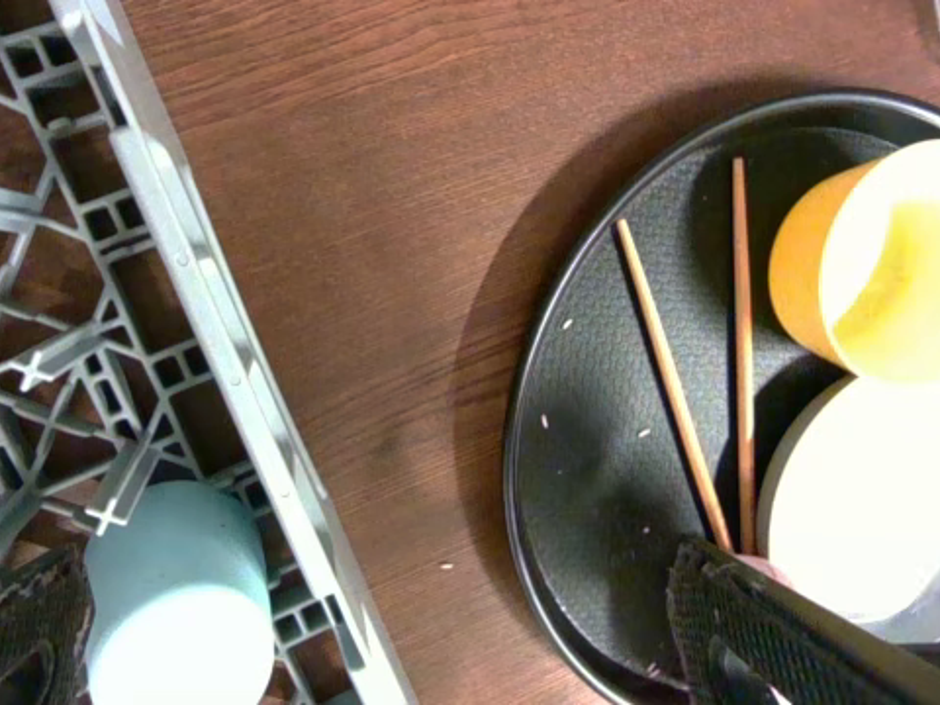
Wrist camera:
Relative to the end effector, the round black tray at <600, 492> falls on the right.
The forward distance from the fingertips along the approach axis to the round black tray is twenty-one centimetres.
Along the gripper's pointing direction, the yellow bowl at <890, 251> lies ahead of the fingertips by twenty-seven centimetres.
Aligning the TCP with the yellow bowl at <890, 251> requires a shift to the right.
